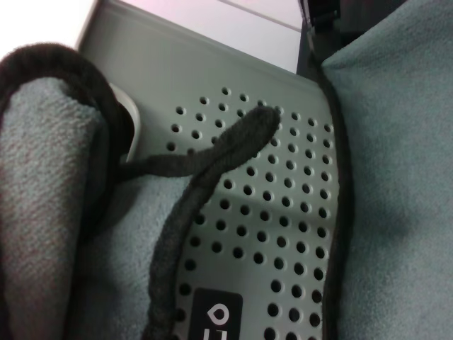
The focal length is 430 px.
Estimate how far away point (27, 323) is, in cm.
11.2
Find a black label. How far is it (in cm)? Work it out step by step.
Location: (216, 308)
Edges: (191, 313), (241, 320)
Size in the image = √((241 - 191)² + (320 - 313)²) = 50 px
Actual size ≈ 2.0 cm
Depth = focal length · actual size / size in the image = 430 · 2.0 / 50 = 17.2 cm
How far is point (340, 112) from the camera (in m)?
0.222
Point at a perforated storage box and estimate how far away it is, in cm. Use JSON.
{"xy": [258, 242], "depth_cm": 18.2}
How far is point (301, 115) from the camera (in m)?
0.217
